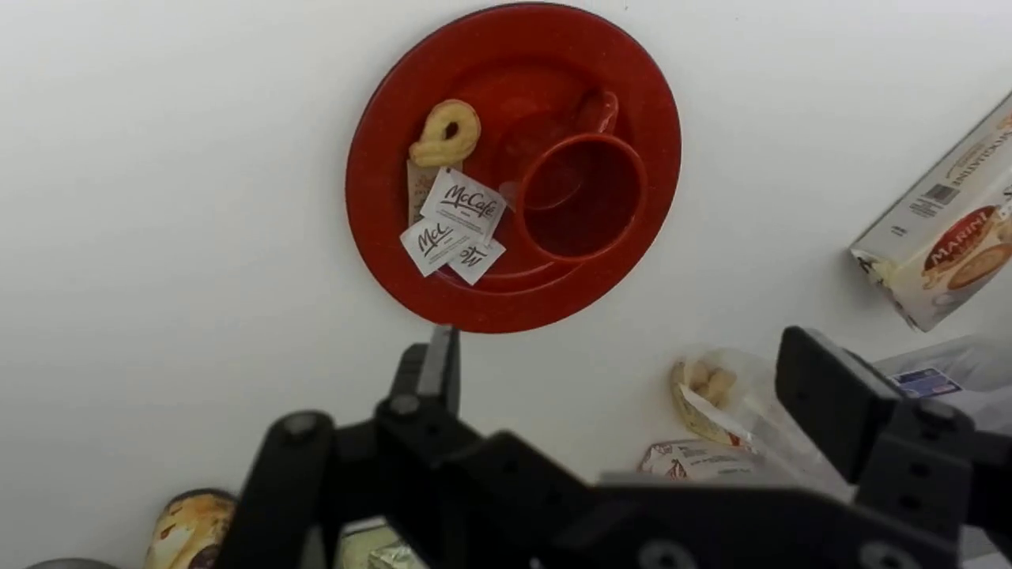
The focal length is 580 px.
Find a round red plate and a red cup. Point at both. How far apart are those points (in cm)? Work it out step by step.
Round red plate: pixel (507, 313), depth ≈ 50.9 cm
Red cup: pixel (628, 201), depth ≈ 40.7 cm
Offset in the image plane ≈ 11.9 cm
Depth offset = 50.9 − 40.7 = 10.2 cm
Total distance = √(offset in the image plane² + depth offset²) = √(11.9² + 10.2²) = 15.7 cm
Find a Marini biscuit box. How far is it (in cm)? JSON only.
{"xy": [960, 228], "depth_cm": 50.7}
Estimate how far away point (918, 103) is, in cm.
51.8
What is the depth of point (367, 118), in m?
0.40
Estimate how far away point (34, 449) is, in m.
0.47
